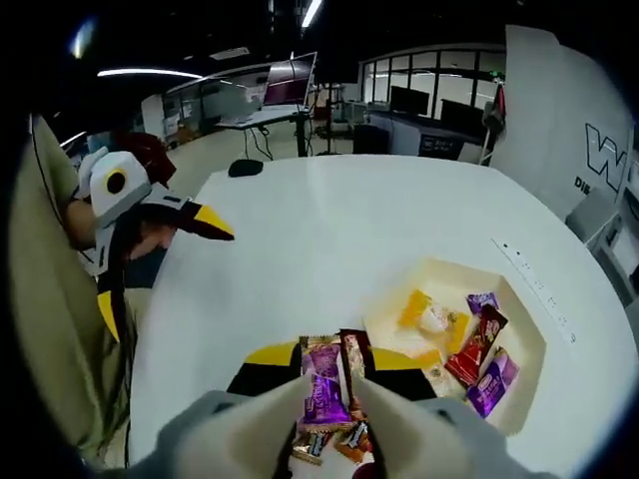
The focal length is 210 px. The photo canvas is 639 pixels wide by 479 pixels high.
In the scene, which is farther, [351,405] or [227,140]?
[227,140]

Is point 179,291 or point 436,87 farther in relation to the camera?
point 436,87

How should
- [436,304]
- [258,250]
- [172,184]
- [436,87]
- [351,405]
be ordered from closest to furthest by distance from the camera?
[351,405], [436,304], [258,250], [172,184], [436,87]

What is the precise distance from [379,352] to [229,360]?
145 mm

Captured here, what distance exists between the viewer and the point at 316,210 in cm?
35.5

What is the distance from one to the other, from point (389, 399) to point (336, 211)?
0.31 m

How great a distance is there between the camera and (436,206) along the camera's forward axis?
1.252 feet

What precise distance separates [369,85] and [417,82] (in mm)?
1445

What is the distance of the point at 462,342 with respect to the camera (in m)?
0.17

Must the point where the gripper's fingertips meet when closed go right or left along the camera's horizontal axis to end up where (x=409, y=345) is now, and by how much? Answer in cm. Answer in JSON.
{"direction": "right", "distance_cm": 6.5}

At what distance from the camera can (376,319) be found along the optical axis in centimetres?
17.1

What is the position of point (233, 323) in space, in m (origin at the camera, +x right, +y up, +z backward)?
(-0.100, -0.077, -0.195)

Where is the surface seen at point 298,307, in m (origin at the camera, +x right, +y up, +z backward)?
(-0.032, -0.060, -0.214)

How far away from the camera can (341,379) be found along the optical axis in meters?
0.15

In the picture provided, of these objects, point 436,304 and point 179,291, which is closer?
point 436,304

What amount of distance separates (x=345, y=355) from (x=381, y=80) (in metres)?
6.02

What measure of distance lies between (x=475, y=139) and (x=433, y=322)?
2474 mm

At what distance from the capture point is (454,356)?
15.5cm

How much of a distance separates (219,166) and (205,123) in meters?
2.73

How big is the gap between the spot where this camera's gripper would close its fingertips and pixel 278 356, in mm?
56

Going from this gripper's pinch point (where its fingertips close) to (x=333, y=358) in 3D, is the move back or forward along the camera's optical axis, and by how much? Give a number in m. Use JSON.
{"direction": "forward", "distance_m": 0.031}

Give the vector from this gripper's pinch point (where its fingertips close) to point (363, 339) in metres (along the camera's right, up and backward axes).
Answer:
(0.020, -0.024, -0.045)

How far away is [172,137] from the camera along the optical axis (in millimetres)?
3828

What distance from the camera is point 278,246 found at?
284 mm

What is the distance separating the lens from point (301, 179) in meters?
0.46

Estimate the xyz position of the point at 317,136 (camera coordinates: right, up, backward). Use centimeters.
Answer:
(-23.6, 230.4, -379.6)

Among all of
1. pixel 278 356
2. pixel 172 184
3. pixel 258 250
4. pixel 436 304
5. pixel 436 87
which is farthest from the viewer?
pixel 436 87
